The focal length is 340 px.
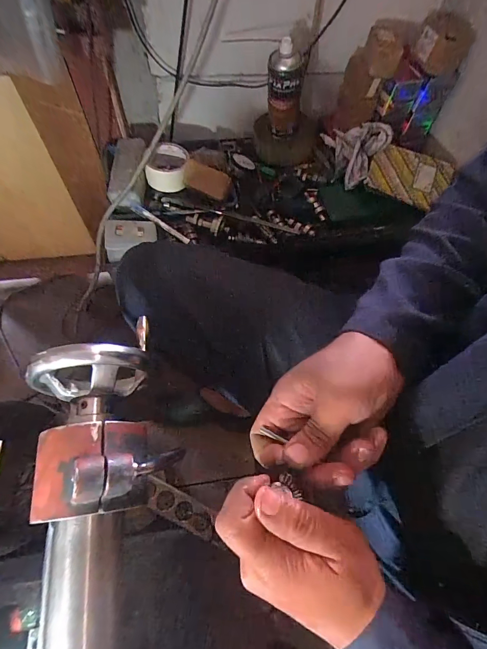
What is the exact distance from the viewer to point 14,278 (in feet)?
3.706

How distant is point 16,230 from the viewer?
100.6cm

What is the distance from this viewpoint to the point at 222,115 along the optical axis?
0.778m

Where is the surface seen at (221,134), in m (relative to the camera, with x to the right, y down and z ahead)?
(-0.053, -0.460, 0.815)

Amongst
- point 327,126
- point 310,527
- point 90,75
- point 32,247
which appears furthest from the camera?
point 32,247

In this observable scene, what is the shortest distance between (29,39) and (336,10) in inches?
22.11

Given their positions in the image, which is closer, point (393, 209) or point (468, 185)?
point (468, 185)

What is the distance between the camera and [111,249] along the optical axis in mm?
585

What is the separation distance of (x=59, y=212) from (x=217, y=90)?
59.6 cm

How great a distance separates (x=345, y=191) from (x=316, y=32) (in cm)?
31.4

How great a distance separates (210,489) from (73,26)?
3.018 ft

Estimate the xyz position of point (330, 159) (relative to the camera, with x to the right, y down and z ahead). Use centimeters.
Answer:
(19.1, -36.4, 74.1)

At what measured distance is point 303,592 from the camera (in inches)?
7.98

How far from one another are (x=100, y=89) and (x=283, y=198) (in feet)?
1.323

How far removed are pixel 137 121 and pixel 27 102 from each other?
8.12 inches

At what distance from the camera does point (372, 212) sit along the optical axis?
0.681m

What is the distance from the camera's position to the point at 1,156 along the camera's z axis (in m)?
0.834

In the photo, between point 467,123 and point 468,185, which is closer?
point 468,185

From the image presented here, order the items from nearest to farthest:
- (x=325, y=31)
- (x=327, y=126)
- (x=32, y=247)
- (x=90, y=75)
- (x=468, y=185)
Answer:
(x=468, y=185), (x=90, y=75), (x=325, y=31), (x=327, y=126), (x=32, y=247)

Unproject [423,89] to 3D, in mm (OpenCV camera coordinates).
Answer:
(354, -463, 661)

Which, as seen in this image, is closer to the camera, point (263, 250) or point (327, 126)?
point (263, 250)

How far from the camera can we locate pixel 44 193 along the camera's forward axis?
37.30 inches

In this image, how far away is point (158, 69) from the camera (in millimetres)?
649
